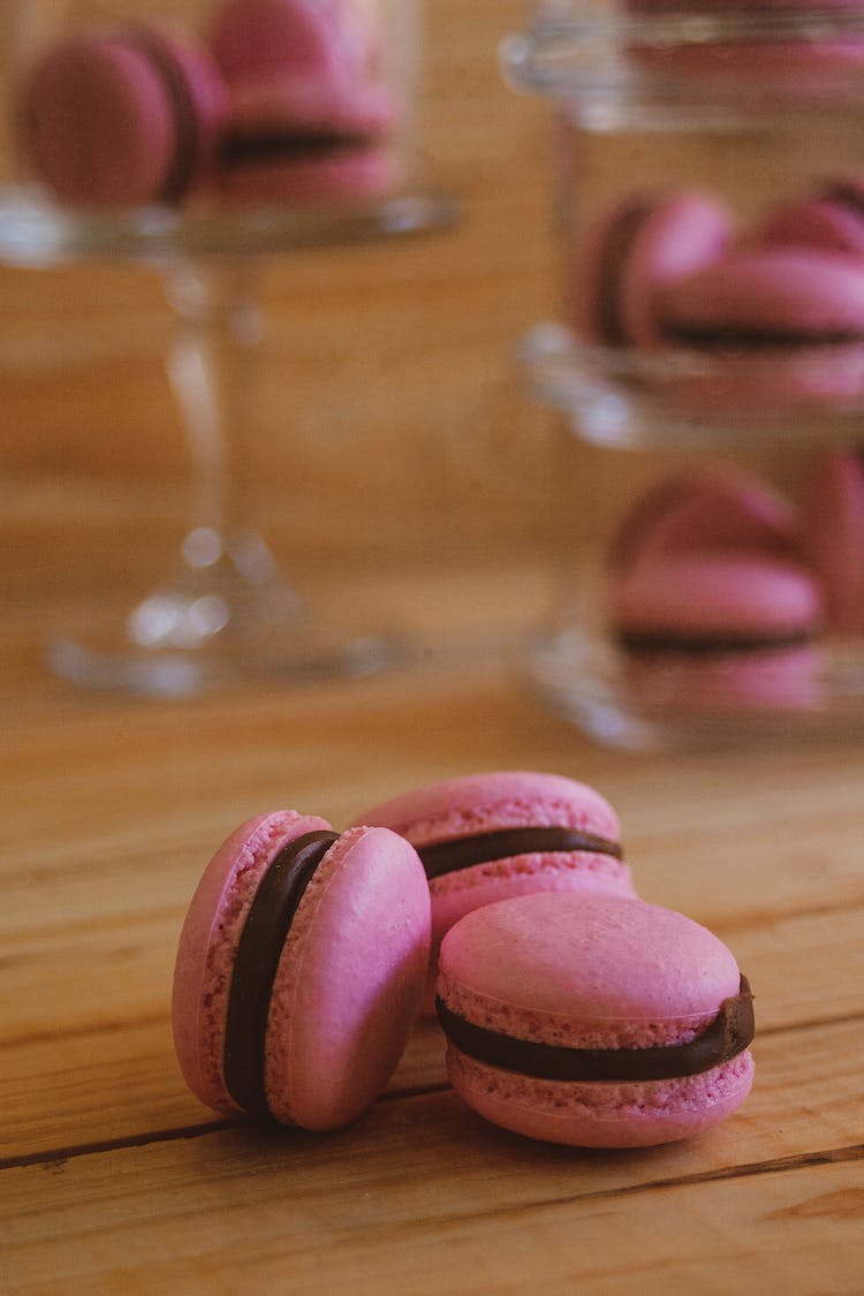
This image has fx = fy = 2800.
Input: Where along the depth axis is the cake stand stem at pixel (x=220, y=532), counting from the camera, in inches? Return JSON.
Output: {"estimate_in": 27.8}
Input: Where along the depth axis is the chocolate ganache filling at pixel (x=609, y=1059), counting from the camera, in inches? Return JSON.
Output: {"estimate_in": 15.2}
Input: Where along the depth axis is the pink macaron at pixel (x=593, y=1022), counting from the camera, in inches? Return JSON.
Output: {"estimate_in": 15.2}
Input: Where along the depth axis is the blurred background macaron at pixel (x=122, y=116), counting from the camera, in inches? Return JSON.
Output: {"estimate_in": 23.9}
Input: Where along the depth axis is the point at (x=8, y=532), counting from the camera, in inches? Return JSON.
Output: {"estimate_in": 29.6}
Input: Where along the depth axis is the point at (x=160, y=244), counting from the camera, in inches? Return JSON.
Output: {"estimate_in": 24.2}
